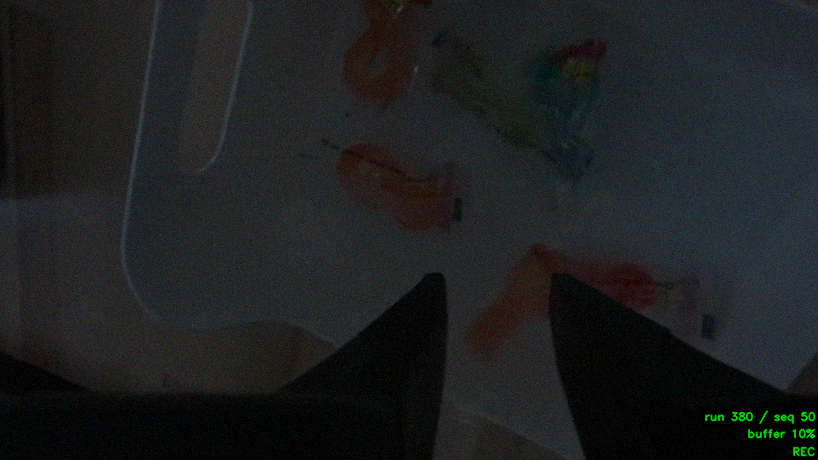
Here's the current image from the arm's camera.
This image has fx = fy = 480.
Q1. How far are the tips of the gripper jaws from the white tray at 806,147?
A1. 0.128 m

